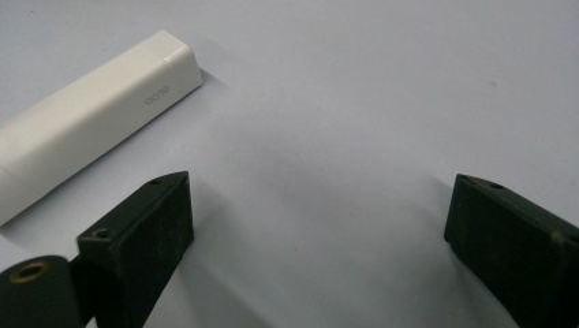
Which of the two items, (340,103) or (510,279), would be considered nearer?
(510,279)

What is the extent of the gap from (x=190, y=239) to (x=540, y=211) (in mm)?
93

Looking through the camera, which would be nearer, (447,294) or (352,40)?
(447,294)

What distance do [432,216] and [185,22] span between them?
0.474 feet

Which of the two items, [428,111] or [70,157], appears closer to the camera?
[70,157]

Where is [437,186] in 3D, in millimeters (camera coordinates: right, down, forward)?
(54, 8, 107)

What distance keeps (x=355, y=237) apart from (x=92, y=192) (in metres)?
0.094

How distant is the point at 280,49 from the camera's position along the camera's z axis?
0.140 meters

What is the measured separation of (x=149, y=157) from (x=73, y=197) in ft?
0.095

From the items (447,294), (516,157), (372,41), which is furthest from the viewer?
(372,41)

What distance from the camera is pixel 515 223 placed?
63 mm

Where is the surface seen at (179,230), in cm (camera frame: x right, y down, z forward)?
(-2.8, 1.7, 7.7)

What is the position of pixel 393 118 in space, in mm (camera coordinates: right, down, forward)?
(43, -19, 121)

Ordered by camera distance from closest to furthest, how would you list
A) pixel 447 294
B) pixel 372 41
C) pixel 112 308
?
pixel 112 308
pixel 447 294
pixel 372 41

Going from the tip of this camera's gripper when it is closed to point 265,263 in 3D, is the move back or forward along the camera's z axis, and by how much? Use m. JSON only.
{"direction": "back", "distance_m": 0.017}

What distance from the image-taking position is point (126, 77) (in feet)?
0.341

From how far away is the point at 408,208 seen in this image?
0.103m

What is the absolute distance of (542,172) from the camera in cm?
11.0

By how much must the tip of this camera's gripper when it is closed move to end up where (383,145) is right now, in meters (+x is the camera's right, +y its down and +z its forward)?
(0.028, -0.014, 0.003)

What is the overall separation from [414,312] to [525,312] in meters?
0.032

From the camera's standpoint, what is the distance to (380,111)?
0.123 meters

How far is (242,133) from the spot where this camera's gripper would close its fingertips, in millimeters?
34

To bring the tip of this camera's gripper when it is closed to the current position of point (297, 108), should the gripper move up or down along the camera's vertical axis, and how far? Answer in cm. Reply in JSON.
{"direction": "up", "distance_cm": 2.9}

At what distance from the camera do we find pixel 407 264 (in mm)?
95

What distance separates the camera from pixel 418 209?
10.3cm

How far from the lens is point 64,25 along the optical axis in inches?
5.90
